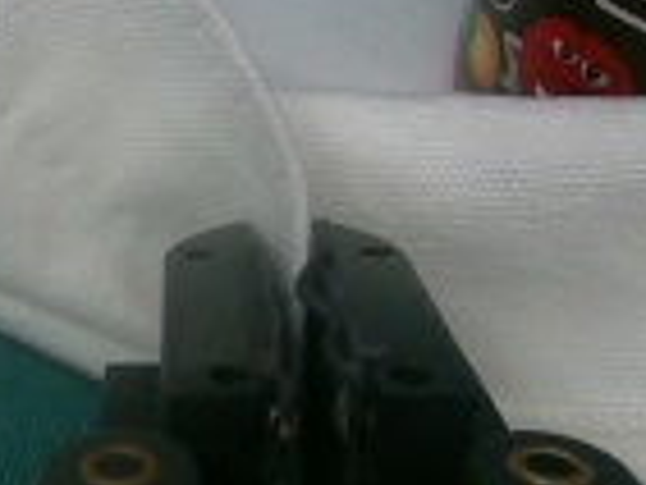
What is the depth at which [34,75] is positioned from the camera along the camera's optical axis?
0.305 ft

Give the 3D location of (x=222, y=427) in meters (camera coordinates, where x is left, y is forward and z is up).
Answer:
(0.008, 0.073, -0.014)

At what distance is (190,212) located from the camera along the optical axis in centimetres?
9.6

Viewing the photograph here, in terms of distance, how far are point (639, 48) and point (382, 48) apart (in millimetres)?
56

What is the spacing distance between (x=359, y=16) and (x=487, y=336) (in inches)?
3.11

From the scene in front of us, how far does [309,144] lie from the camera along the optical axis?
96 millimetres

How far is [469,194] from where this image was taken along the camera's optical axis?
0.094m

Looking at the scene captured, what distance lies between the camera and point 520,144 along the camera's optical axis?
0.093 metres

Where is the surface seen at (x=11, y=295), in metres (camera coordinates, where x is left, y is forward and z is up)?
(0.032, 0.098, -0.005)

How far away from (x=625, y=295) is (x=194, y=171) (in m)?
0.041

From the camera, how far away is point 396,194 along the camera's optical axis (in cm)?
9.5

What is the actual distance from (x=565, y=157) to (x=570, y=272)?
11 millimetres

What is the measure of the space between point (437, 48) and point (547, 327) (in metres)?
0.072

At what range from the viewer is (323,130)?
0.096 meters

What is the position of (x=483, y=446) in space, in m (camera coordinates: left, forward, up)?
(-0.011, 0.072, -0.014)

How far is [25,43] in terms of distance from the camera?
92mm

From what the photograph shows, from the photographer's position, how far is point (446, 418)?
72mm
